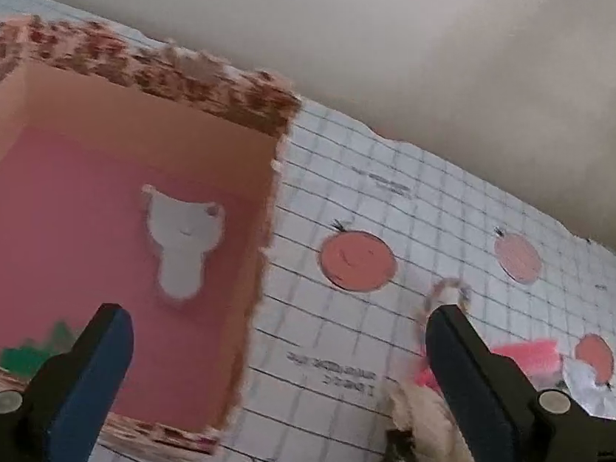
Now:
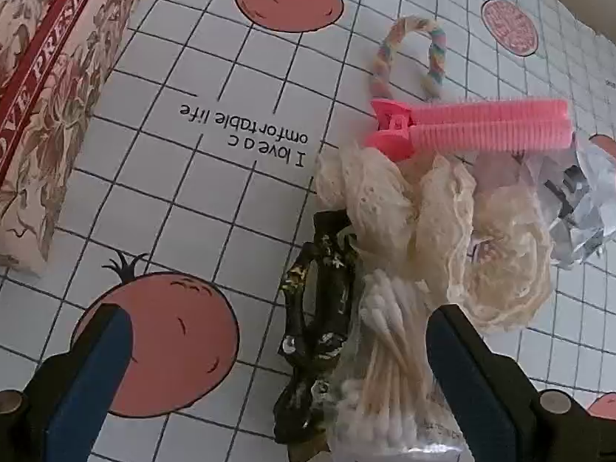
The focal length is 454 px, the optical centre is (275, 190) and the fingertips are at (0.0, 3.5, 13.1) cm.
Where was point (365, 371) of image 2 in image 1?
out of view
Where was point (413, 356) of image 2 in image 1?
out of view
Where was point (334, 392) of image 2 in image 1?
out of view
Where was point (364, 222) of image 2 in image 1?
[423, 438]
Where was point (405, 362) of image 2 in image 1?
out of view
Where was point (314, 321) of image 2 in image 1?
out of view
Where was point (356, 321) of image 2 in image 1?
out of view
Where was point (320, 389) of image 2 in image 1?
out of view
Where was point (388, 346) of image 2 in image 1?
out of view
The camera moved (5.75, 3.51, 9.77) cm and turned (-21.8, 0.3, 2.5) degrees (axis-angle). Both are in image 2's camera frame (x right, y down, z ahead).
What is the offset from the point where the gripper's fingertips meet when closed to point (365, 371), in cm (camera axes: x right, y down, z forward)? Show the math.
Same point in image 1: out of view, so can't triangulate
Depth by eye ≈ 15.6 cm
Right of the camera ≈ 3.3 cm
Down from the camera ≈ 6.7 cm
From the fingertips = (right, down, depth) - fingertips = (3.3, 6.7, 15.6) - (0.0, 3.5, 13.1) = (3.3, 3.2, 2.5) cm
If I closed now, would that point be between the fingertips? no
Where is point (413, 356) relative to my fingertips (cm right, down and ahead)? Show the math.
Same point in image 1: out of view, so can't triangulate
Depth by eye ≈ 15.5 cm
Right of the camera ≈ 5.1 cm
Down from the camera ≈ 6.2 cm
From the fingertips = (right, down, depth) - fingertips = (5.1, 6.2, 15.5) - (0.0, 3.5, 13.1) = (5.1, 2.7, 2.4) cm
If I closed now, would that point be between the fingertips? no
